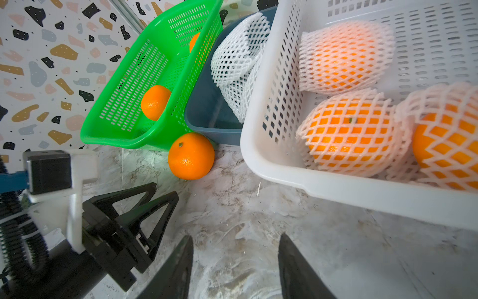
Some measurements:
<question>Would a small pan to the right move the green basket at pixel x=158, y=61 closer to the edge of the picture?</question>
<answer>yes</answer>
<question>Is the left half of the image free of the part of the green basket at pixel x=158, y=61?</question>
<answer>no</answer>
